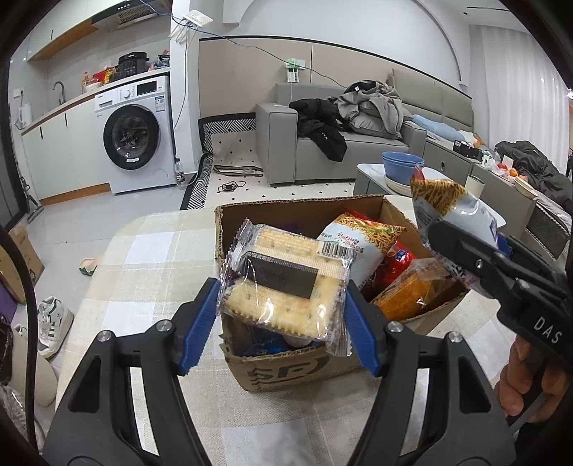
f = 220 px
Input: I'm trying to figure out if the cracker pack at pixel column 287, row 283 or the cardboard box at pixel column 287, row 369 is closer to the camera. Which?
Output: the cracker pack
Input: Guess how far the surface at column 348, row 55 is from the lens. Roughly is fine.
Output: ~1.9 m
Input: Depth comparison between the surface at column 404, row 299 and the surface at column 101, row 307: which is farther?
Output: the surface at column 101, row 307
